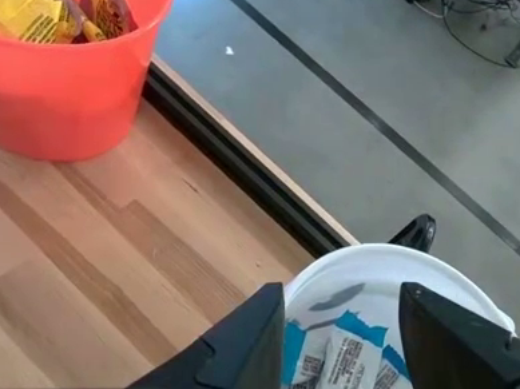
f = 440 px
Tell me the gap between the fingertips and the white bucket seen at (459, 286). Round it.

6 inches

Is the orange bucket seen at (46, 79) to your left, gripper-wise? Reply YES or NO.

YES

As seen by the hand camera, should the hand move up or down to line up on the orange bucket seen at (46, 79)?

up

what is distance of the orange bucket seen at (46, 79) to the camera
Round it.

9 inches

